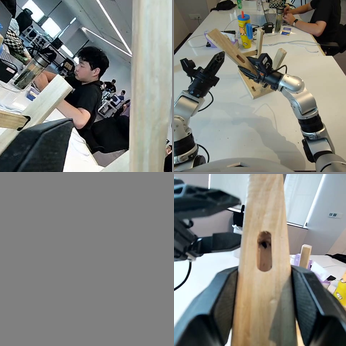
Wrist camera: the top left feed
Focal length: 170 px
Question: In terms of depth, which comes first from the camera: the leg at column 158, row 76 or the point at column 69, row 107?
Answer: the leg at column 158, row 76

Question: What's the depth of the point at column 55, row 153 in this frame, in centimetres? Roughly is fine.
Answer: approx. 8 cm

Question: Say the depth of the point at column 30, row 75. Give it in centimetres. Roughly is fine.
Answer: approx. 88 cm

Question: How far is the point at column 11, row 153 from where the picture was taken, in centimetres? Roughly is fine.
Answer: approx. 6 cm

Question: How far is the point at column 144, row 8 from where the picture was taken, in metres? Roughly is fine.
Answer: approx. 0.08 m

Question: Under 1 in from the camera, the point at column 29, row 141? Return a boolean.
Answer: false

